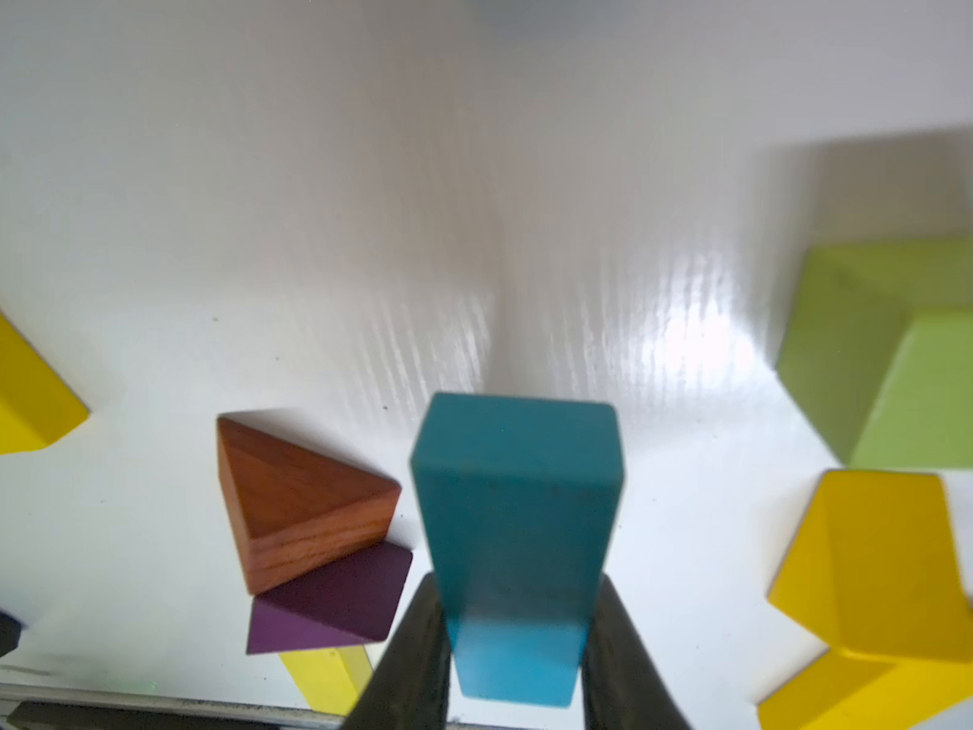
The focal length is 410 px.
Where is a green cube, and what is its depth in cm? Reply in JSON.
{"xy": [941, 361], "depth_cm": 6.0}
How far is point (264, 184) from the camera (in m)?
0.085
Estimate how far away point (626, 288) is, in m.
0.087
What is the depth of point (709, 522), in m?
0.122
